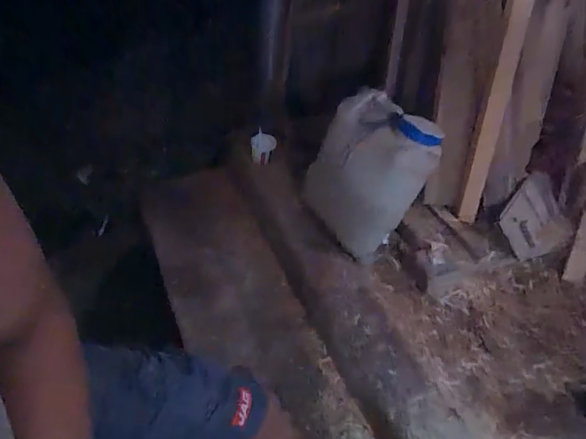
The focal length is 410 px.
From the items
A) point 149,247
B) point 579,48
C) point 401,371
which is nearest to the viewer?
point 401,371

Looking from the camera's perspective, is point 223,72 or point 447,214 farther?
point 447,214

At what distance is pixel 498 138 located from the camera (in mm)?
1191

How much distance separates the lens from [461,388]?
1061 mm

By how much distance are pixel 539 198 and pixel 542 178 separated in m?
0.062

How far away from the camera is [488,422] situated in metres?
1.016

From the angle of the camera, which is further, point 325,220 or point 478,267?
point 325,220

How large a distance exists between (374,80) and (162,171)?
985mm

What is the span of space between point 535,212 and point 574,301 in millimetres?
270

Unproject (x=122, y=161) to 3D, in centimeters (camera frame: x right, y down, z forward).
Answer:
(-76.2, -26.0, 177.5)

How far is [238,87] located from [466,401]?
1.053 metres

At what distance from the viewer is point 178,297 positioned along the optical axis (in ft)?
3.934

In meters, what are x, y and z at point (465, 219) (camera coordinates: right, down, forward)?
(0.520, -0.002, 1.284)

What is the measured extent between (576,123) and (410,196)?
55.3cm

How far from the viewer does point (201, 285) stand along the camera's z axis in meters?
1.421

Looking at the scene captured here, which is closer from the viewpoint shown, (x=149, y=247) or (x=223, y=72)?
(x=223, y=72)

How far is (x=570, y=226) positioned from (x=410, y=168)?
572mm

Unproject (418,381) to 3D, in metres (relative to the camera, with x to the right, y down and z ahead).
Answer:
(0.295, 0.386, 1.015)

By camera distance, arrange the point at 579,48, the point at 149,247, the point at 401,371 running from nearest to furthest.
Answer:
the point at 401,371 → the point at 579,48 → the point at 149,247

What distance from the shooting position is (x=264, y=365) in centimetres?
113.7

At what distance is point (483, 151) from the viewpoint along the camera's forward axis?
1.215 meters

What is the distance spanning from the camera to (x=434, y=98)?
1.190 m

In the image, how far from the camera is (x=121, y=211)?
5.927ft
